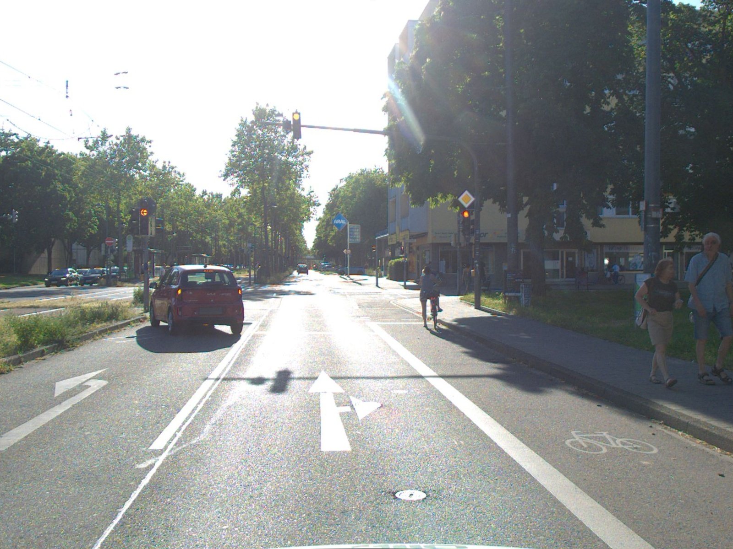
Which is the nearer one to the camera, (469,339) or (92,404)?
(92,404)

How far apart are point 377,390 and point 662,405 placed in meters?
3.36

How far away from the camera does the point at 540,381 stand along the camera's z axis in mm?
10252

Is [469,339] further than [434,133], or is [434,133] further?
[434,133]

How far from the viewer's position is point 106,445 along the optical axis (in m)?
6.39

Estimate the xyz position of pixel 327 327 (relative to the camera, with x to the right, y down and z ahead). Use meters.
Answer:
(-0.97, 1.25, 18.40)

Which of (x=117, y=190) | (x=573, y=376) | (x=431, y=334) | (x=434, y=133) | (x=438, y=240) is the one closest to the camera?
(x=573, y=376)

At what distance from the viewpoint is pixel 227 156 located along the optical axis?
6190 centimetres

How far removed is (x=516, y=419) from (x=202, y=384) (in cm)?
416

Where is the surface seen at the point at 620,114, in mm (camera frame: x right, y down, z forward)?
(8550, -5156, 24849)

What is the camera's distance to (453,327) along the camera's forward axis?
1870cm

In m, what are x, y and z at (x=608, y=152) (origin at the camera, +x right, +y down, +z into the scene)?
(7.81, -3.76, 23.83)

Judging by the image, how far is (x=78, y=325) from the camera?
16.0 meters

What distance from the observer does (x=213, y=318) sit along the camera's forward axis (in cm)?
1608

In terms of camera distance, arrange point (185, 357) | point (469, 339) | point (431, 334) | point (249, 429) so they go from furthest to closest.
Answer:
1. point (431, 334)
2. point (469, 339)
3. point (185, 357)
4. point (249, 429)

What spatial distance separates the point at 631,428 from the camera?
728cm

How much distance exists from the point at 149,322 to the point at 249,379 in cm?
1004

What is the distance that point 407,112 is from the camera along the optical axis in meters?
26.4

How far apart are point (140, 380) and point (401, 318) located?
12.2m

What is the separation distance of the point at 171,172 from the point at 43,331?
217ft

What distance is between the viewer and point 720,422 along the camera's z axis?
7089 millimetres

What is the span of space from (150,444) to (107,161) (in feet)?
186

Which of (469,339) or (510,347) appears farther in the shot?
(469,339)
